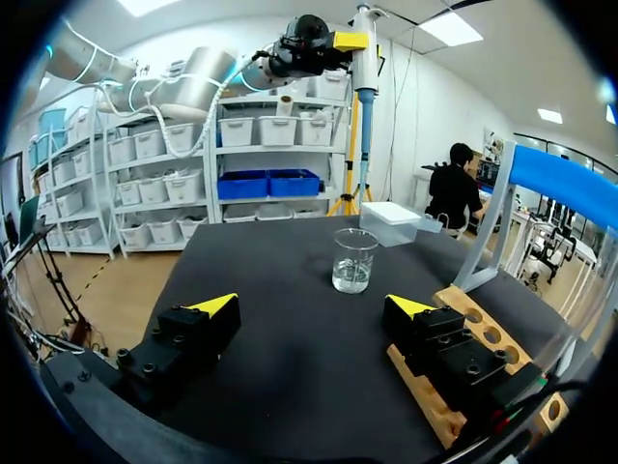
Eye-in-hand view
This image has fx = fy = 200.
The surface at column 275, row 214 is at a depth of 1960 millimetres.
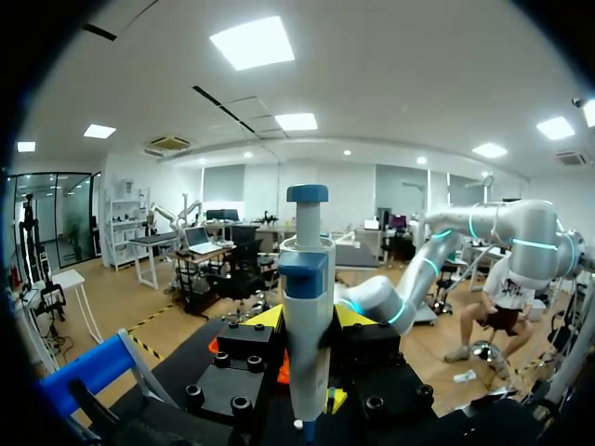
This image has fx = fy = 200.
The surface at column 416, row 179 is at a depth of 4860 millimetres.
